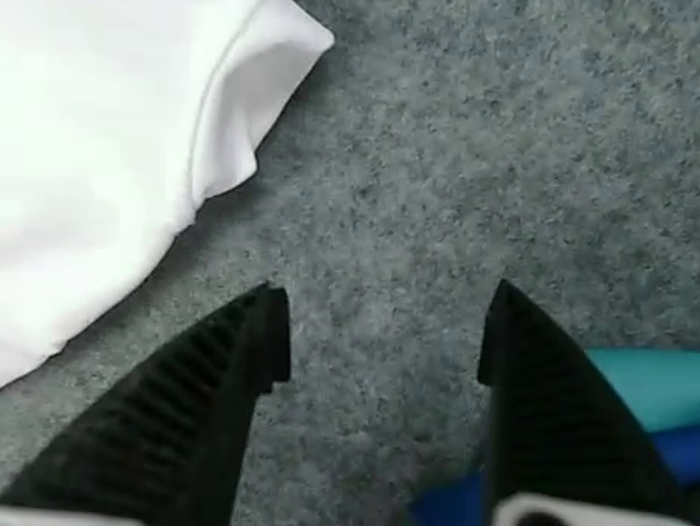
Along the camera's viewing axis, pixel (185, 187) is 17.8 centimeters out.
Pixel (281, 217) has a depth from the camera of 19.8 centimeters.
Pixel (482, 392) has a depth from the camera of 22.8 centimeters.
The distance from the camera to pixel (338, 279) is 20.7 centimeters.
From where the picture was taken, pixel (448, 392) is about 22.6 centimeters away.
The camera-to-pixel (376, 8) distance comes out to 17.7 centimeters.
